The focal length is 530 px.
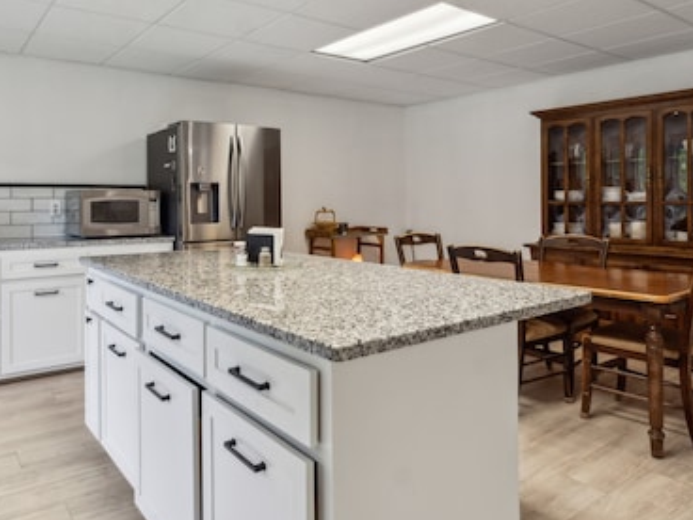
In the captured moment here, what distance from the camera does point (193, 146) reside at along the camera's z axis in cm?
386

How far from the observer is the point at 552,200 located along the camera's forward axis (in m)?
4.88

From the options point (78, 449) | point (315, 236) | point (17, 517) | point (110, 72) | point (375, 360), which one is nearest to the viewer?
point (375, 360)

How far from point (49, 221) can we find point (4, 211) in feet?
1.11

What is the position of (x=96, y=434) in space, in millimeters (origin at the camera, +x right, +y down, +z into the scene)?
(-1097, 761, 2253)

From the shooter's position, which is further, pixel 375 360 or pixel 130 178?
pixel 130 178

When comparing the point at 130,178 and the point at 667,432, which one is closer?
the point at 667,432

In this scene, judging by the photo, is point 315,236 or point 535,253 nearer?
point 535,253

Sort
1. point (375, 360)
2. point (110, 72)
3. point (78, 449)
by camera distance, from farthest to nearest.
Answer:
point (110, 72), point (78, 449), point (375, 360)

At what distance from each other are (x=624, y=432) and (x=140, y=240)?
315 cm

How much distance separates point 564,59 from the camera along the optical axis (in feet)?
14.6

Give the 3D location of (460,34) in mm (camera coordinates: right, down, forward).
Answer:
(748, -1535, 3680)

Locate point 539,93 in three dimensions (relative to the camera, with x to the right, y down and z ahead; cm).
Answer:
(174, -156, 519)

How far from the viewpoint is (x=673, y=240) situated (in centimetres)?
428

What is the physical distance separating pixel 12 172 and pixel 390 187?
156 inches

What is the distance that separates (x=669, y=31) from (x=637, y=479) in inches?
114

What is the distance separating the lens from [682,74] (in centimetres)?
439

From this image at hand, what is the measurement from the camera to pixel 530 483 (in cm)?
241

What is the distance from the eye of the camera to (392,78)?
482cm

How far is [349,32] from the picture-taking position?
3461mm

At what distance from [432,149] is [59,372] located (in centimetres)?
440

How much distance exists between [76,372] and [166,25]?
241 centimetres

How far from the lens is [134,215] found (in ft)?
12.7
